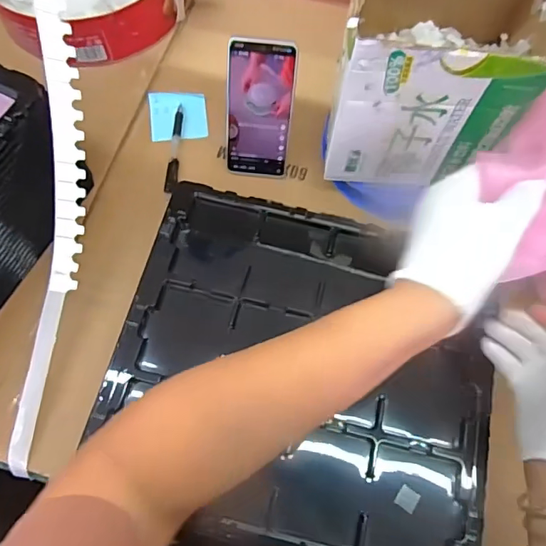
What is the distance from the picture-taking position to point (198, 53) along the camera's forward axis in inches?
27.40

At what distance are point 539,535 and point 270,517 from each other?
220mm

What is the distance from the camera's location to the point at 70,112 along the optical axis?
46.8 centimetres

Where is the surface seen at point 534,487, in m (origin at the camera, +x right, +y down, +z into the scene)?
(0.212, 0.174, 0.393)

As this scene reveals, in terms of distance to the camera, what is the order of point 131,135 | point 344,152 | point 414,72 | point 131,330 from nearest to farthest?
point 414,72, point 131,330, point 344,152, point 131,135

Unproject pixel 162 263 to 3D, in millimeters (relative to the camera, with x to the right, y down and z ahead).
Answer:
(-119, -10, 526)

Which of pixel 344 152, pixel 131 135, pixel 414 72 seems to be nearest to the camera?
pixel 414 72

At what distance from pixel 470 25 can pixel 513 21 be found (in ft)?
0.140

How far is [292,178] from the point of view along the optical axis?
24.99 inches

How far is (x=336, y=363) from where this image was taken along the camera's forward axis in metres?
0.319

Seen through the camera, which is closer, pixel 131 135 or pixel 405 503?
pixel 405 503

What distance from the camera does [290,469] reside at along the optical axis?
455 millimetres

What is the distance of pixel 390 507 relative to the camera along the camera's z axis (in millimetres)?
445

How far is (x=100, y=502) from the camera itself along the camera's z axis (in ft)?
0.911

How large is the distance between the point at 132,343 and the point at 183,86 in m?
0.384

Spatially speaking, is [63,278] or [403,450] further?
[63,278]

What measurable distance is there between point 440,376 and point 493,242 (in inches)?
11.91

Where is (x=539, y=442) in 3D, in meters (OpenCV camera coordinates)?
(0.217, 0.137, 0.394)

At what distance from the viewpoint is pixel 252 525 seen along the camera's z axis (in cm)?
43.2

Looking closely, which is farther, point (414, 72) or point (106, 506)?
point (414, 72)

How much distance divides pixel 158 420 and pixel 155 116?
1.552 feet

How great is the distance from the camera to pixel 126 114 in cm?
66.9

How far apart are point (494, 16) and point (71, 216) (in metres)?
0.502
